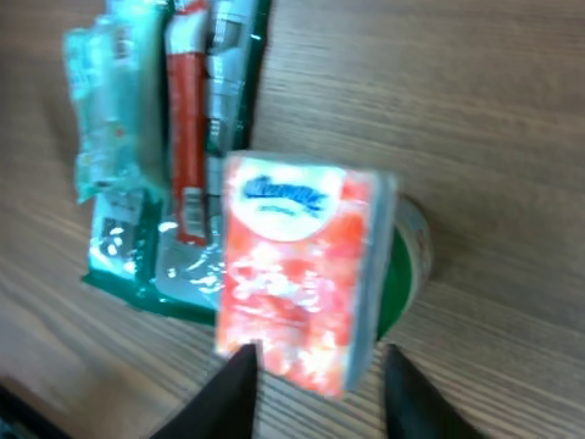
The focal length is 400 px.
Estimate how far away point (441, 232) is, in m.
0.21
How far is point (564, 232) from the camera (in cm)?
18.7
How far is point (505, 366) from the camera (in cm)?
20.5
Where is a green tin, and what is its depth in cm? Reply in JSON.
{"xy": [407, 259], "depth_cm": 15.4}
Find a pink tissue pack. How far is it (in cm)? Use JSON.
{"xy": [300, 274], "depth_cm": 12.3}
